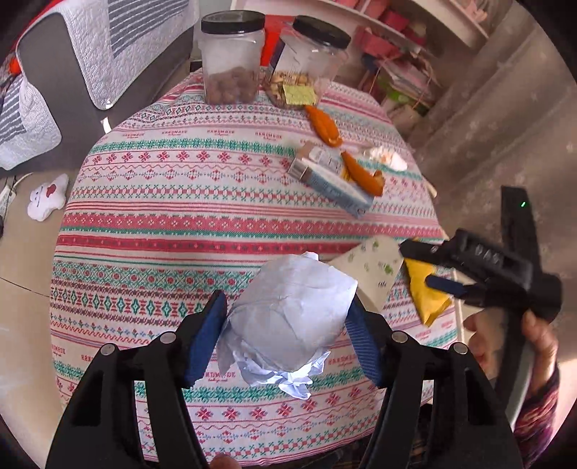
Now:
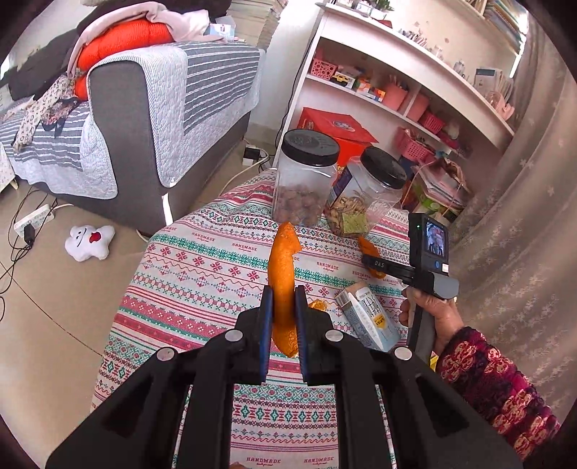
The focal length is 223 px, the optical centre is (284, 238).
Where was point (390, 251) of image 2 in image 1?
[347, 123]
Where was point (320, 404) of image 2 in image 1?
hidden
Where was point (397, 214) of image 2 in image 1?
[353, 92]
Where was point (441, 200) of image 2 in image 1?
[410, 92]
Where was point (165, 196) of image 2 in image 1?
[105, 119]
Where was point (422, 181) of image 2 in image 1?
[386, 74]
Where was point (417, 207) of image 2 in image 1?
[384, 100]
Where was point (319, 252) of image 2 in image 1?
[258, 123]
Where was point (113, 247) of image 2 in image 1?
[69, 193]
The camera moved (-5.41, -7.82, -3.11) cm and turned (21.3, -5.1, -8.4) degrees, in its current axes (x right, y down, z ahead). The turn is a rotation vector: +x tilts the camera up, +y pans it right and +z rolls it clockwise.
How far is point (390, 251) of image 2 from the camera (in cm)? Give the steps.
Same point in image 1: (347, 123)
Lens distortion: too large to triangulate
Depth by eye ≈ 44.7 cm
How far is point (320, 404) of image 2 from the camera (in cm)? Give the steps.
Same point in image 1: hidden, so can't triangulate
Depth by eye ≈ 22.9 cm
